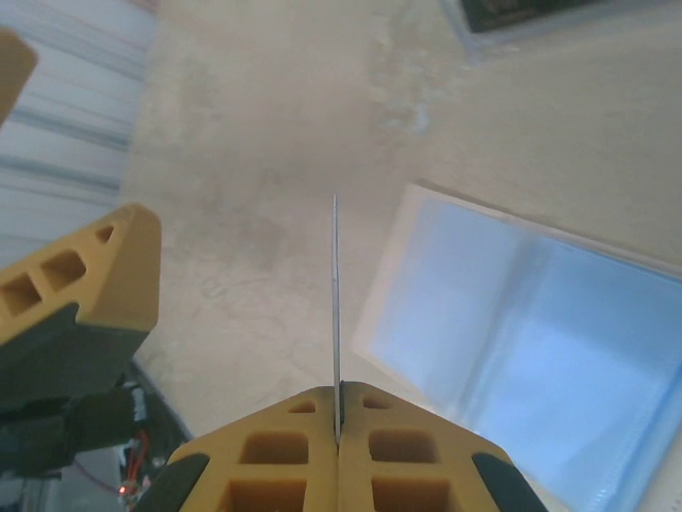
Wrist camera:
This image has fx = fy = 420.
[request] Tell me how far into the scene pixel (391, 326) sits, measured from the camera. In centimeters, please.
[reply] Around 24.1 cm.
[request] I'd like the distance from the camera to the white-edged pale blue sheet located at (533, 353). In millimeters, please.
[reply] 183 mm, roughly.
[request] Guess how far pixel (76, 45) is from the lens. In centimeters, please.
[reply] The camera is 61.3 cm from pixel (76, 45).
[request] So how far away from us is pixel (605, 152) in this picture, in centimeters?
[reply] Pixel (605, 152) sits about 17.5 cm away.
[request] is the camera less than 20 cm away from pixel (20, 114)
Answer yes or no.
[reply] no
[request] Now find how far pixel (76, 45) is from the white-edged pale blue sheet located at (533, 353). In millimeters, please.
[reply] That's roughly 728 mm.
